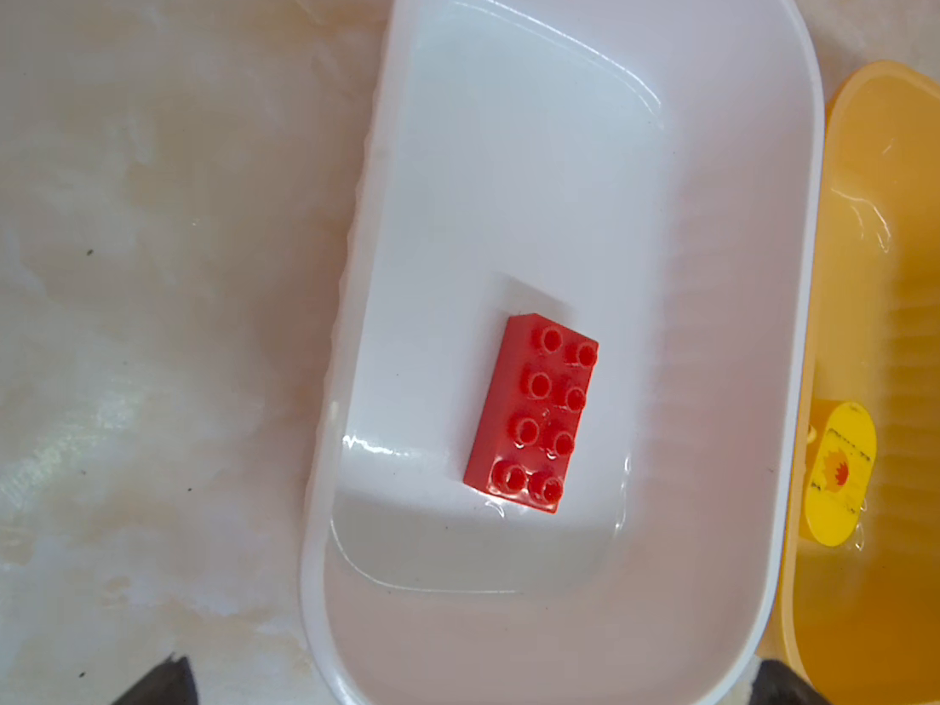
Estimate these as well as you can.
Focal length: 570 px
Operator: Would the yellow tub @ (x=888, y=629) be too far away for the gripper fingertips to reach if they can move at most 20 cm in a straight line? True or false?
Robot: True
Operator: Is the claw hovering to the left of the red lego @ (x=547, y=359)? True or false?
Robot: True
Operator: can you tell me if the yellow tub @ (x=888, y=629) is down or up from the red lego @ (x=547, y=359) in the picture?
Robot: down
